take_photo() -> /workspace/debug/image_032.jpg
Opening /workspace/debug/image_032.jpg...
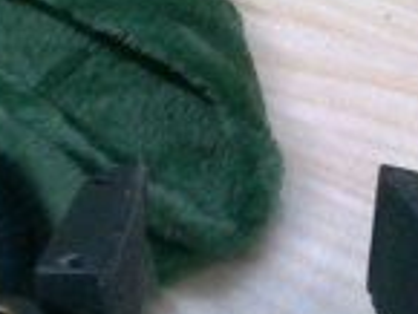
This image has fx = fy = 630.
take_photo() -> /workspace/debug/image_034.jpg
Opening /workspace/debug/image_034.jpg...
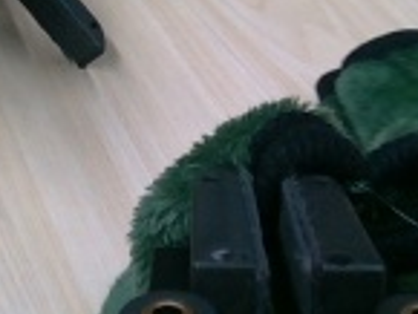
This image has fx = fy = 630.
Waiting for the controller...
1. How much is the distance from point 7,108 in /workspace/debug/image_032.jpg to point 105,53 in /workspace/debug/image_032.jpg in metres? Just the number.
0.032
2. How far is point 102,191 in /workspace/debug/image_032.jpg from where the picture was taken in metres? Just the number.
0.091
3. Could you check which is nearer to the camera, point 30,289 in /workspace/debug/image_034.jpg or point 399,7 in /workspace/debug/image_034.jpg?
point 30,289 in /workspace/debug/image_034.jpg
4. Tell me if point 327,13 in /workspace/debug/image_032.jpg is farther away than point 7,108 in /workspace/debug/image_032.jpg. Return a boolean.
True
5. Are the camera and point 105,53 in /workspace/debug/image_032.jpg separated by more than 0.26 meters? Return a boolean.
False
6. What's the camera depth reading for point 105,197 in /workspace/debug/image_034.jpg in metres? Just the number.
0.233
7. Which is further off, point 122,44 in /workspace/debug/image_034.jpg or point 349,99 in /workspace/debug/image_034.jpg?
point 122,44 in /workspace/debug/image_034.jpg
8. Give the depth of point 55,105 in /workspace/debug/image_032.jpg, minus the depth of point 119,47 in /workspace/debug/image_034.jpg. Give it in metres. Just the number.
-0.118
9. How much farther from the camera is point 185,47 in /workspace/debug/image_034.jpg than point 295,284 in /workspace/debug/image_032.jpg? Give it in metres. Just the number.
0.121
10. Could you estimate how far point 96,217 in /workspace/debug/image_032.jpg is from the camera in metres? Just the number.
0.083
